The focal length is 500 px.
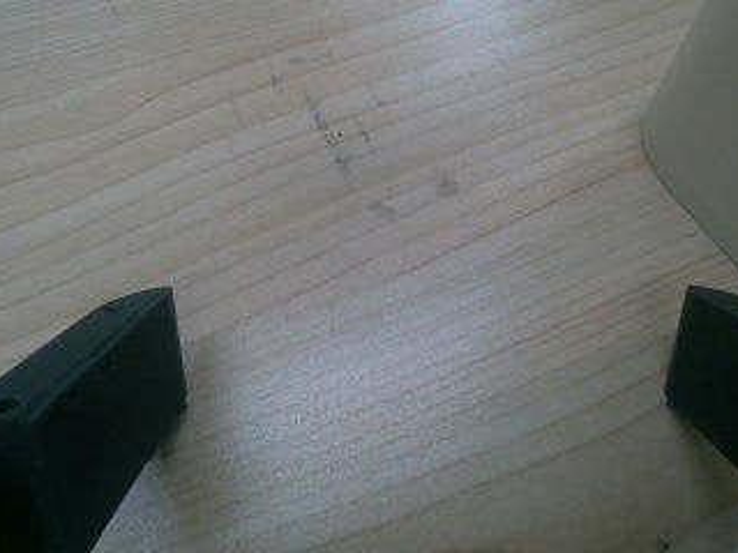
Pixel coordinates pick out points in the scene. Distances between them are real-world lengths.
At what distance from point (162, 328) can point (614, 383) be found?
107mm

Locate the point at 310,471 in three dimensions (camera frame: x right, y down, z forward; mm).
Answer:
(-14, 46, 118)

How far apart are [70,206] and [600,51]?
180mm

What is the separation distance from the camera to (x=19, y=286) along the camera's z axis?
13.7 centimetres

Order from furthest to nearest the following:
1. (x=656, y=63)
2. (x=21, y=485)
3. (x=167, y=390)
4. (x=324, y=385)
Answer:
1. (x=656, y=63)
2. (x=324, y=385)
3. (x=167, y=390)
4. (x=21, y=485)

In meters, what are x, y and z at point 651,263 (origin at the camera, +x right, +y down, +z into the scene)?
(0.079, -0.004, 0.140)

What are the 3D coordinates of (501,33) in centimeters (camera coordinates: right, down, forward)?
(4.7, -8.6, 17.6)

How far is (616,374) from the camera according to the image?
12.7 centimetres

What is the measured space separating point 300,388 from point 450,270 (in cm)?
5.1

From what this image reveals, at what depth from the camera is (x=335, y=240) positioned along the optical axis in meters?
0.143

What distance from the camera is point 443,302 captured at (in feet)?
0.443

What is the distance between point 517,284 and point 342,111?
0.078 metres

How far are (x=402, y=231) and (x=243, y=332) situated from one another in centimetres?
5.2

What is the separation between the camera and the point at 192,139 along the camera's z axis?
0.516ft

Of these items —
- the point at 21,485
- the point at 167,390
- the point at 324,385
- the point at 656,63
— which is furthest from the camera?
the point at 656,63

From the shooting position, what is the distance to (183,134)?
15.8 cm

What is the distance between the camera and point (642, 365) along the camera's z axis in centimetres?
12.8

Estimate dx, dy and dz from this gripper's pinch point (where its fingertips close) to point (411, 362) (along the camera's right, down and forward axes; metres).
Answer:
(0.001, 0.015, 0.015)

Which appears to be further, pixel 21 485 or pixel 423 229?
pixel 423 229

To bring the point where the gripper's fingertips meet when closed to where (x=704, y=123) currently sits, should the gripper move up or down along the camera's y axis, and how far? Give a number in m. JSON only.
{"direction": "up", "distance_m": 0.047}

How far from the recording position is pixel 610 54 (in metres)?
0.172

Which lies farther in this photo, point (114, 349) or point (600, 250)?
point (600, 250)

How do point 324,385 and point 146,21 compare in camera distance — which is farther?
point 146,21

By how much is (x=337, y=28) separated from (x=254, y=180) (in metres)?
0.069

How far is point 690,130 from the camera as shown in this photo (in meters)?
0.132

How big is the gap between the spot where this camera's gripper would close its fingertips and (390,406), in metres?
0.028

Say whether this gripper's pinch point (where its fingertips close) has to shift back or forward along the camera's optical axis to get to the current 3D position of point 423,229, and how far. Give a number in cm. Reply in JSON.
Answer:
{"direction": "forward", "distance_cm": 3.1}
